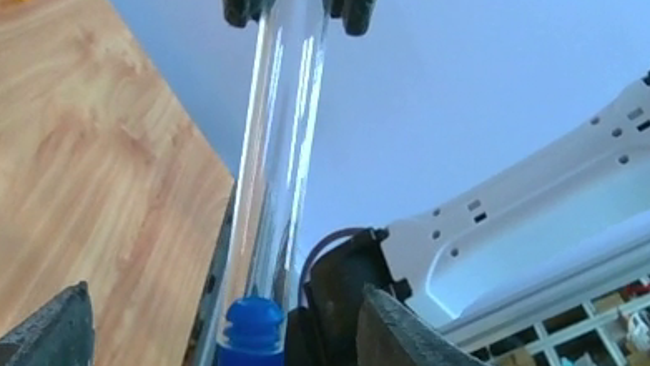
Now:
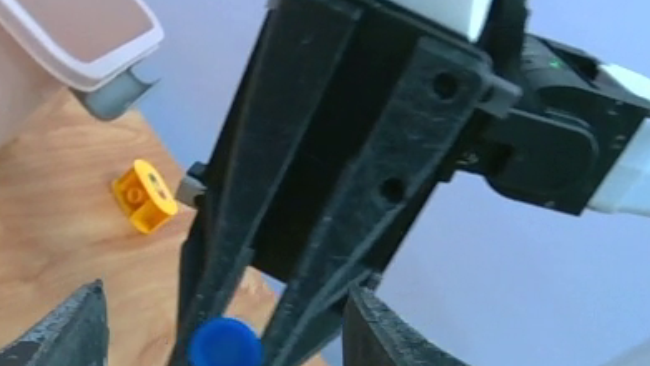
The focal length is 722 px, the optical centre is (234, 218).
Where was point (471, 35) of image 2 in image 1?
out of view
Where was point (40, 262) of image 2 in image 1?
out of view
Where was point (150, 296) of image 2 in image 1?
[38, 82]
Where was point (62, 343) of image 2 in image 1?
on the gripper
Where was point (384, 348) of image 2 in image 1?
on the gripper
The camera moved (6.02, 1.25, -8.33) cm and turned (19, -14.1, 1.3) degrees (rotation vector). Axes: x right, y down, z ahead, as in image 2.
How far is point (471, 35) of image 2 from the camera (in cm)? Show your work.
Match in image 1: out of view, so can't triangulate
Depth by eye ~ 21.0 cm
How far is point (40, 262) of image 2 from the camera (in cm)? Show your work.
Match in image 1: out of view, so can't triangulate
Depth by eye ~ 51.4 cm
